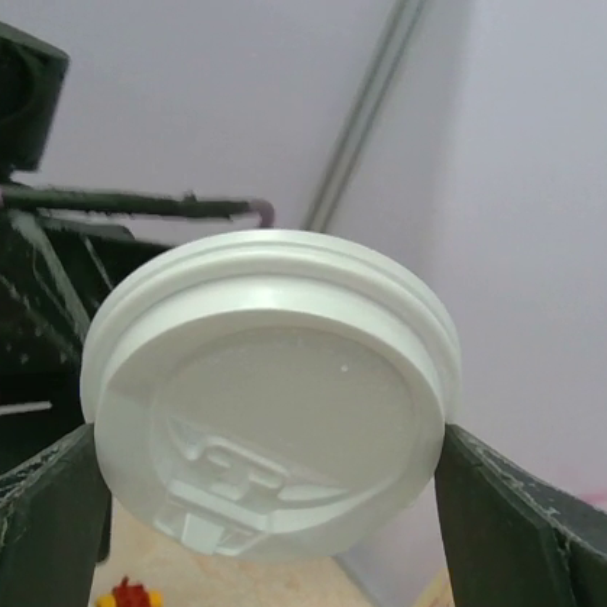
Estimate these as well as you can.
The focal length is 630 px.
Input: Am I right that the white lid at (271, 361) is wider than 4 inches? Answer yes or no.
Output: no
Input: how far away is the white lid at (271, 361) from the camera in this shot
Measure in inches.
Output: 4.9 inches
